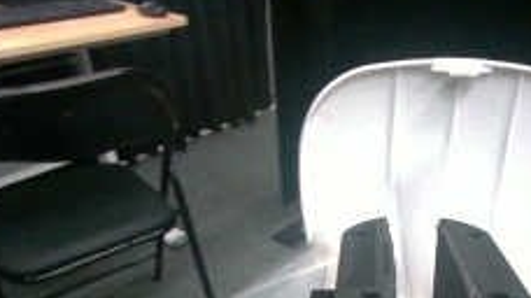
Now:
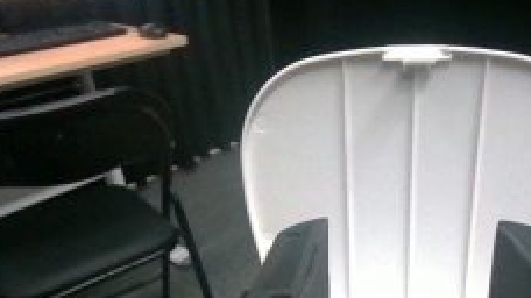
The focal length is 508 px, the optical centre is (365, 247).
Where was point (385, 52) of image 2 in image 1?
[433, 64]
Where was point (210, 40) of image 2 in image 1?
[205, 19]
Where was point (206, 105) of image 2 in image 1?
[198, 86]
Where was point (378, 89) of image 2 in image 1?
[424, 96]
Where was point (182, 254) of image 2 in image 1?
[176, 234]
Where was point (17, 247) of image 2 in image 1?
[15, 222]
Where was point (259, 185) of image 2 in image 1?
[312, 176]
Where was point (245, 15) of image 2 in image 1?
out of view
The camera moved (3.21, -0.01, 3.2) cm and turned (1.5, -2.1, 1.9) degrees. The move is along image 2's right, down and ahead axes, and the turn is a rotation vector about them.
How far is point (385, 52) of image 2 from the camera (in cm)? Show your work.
Same point in image 1: (433, 64)
Lens distortion: small
Without the rotation = (433, 64) rotated by (-1.5, 2.1, -1.9) degrees = (445, 76)
Shift in x = 445 - 385 = 60 px
Pixels from centre = 445 - 365 = 80 px
Depth = (focal length * move right - pixels from centre * move ahead) / shift = (508 * 3.21 - 80 * 3.2) / 60 = (1630.68 - 256) / 60 = 1374.68 / 60 = 22.9 cm
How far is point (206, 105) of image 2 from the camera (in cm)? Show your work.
Same point in image 1: (198, 86)
Lens distortion: small
Without the rotation = (198, 86) rotated by (-1.5, 2.1, -1.9) degrees = (215, 107)
Shift in x = 215 - 206 = 9 px, too small to triangulate
Depth by eye: about 234.3 cm
